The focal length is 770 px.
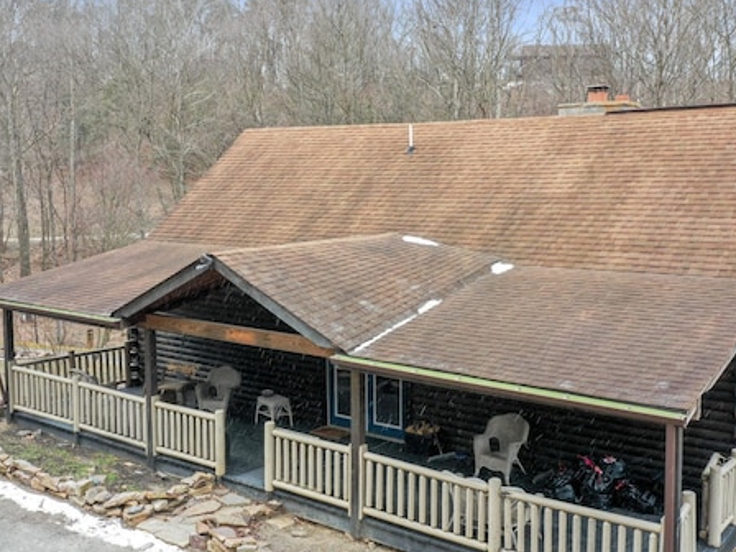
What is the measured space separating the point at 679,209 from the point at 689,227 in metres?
0.49

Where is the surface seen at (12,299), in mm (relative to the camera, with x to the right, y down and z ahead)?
(-5791, 389, 12734)

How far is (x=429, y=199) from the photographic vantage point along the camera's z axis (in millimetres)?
13727

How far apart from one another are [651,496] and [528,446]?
184 centimetres

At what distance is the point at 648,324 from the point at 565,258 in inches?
113

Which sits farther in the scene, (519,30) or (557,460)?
(519,30)

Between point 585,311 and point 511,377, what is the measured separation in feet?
6.40

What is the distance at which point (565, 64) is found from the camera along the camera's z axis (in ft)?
93.4

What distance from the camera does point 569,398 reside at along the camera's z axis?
719cm

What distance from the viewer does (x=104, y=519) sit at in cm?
979

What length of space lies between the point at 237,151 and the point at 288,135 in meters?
1.25

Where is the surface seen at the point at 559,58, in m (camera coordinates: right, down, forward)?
(7.23, -8.22, 28.92)

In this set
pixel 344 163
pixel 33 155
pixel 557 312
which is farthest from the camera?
pixel 33 155

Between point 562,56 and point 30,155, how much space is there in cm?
2274

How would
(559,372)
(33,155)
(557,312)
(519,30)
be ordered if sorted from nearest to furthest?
(559,372) < (557,312) < (519,30) < (33,155)

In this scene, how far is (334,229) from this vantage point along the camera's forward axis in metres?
13.9

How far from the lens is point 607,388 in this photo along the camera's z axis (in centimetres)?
708

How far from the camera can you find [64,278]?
44.3 feet

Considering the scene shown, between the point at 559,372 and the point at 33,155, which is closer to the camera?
the point at 559,372

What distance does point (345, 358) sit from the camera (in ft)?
27.7

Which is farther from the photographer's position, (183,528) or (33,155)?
(33,155)

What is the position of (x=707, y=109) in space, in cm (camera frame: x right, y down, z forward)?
(564, -277, 1264)

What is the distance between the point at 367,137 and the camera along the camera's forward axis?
16.4 meters
